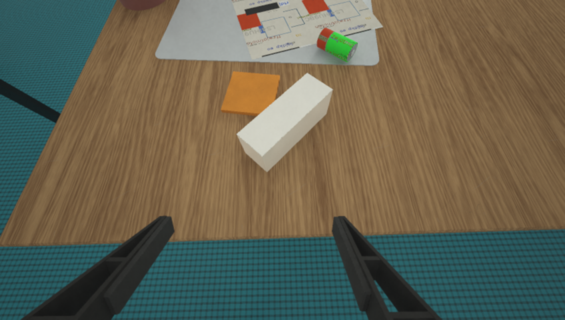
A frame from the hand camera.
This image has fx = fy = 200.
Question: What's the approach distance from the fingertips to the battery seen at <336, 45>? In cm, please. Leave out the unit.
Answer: 23.3

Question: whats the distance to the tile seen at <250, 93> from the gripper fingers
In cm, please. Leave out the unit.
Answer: 21.1

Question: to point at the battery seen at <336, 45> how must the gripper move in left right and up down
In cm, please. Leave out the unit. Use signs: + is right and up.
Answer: [9.1, 10.2]

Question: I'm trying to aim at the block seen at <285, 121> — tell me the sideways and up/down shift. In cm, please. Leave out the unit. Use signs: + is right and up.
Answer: [1.8, 2.0]

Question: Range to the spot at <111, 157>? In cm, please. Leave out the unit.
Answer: 24.0

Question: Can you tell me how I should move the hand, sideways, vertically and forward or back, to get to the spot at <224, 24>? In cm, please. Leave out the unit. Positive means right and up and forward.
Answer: [-7.4, 14.2, 31.6]

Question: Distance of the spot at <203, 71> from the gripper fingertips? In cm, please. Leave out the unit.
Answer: 27.4

